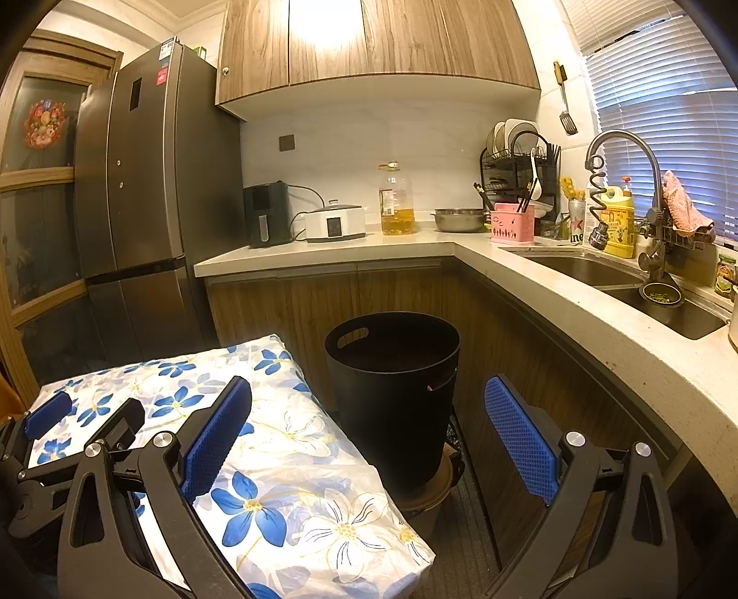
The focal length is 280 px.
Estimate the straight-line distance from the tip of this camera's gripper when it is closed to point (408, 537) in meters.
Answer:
0.209

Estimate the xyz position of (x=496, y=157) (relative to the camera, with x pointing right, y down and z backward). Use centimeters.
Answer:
(62.0, -69.6, -114.5)

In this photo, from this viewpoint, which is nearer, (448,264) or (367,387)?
(367,387)

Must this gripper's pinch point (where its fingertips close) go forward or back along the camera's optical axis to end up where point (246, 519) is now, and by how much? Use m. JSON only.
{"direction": "forward", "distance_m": 0.089}

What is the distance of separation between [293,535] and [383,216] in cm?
123.0

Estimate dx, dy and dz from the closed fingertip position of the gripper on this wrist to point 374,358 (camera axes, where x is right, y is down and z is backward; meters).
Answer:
(0.014, 0.081, -0.451)

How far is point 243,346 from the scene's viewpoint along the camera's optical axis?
65.2 centimetres

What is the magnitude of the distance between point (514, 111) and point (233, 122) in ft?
5.081

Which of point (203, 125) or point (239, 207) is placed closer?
point (203, 125)

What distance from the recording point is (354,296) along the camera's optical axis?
100.9 centimetres

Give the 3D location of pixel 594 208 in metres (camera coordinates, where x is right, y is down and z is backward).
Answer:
(0.563, -0.232, -0.510)

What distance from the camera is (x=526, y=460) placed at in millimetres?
73

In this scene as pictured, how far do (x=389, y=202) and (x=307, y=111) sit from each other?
72.3cm

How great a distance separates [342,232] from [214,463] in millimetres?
1144

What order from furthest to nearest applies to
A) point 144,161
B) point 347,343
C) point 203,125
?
1. point 203,125
2. point 144,161
3. point 347,343

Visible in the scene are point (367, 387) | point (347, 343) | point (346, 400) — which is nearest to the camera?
point (367, 387)

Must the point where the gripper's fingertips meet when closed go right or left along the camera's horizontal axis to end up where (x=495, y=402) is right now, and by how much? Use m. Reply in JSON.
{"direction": "right", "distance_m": 0.050}

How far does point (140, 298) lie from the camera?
0.881m

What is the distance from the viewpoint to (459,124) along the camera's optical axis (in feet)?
4.191

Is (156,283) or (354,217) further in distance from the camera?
(354,217)

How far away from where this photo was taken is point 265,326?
1052 millimetres

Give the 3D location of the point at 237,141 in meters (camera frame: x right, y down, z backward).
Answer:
(-0.706, -0.874, -1.261)

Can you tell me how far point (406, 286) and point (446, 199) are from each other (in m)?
0.709

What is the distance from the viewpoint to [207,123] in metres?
0.945

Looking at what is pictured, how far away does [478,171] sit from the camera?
1360 millimetres

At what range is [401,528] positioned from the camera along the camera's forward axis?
214mm

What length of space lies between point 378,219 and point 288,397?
1.180m
